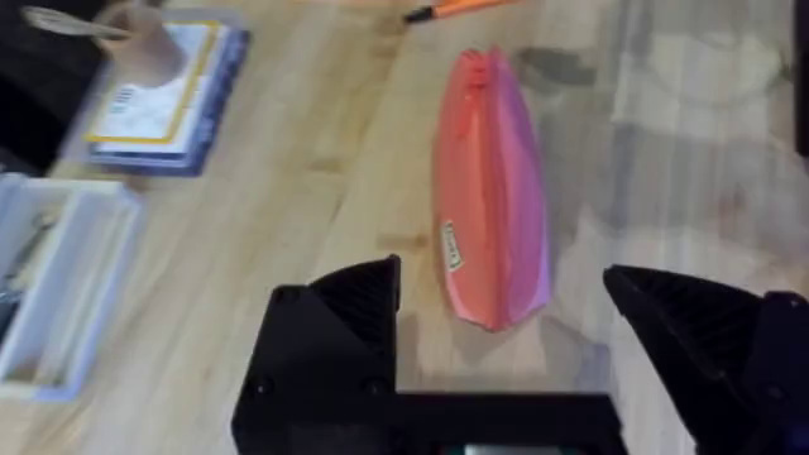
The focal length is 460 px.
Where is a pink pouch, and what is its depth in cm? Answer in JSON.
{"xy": [489, 197], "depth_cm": 31.7}
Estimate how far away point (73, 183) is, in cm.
42.5
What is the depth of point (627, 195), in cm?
40.5
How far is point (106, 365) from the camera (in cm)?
39.3
